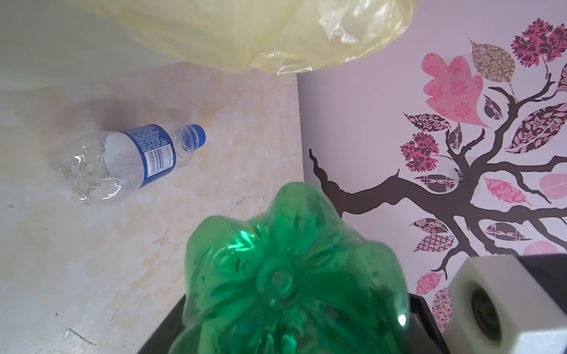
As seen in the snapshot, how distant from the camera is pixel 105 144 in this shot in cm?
25.5

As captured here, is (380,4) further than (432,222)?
No

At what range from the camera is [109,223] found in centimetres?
30.0

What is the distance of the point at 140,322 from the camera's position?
334 mm

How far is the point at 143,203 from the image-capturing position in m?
0.333

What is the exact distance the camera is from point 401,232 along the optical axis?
0.688m

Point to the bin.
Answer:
[9,33]

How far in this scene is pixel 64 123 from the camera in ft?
0.850

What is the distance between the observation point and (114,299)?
0.307 m

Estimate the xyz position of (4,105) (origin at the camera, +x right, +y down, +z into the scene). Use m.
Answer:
(-0.225, -0.055, 0.223)

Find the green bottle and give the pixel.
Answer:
(286,302)

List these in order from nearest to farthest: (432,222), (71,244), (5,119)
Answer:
(5,119) < (71,244) < (432,222)

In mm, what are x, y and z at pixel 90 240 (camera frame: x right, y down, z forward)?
(-191, 58, 284)

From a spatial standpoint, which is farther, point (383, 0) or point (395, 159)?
point (395, 159)

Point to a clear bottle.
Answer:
(135, 159)

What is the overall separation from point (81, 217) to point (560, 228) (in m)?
0.776

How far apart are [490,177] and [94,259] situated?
2.275ft

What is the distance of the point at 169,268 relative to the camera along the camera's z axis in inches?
14.40

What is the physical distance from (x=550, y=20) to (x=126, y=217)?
2.530ft

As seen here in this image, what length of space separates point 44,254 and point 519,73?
775 mm
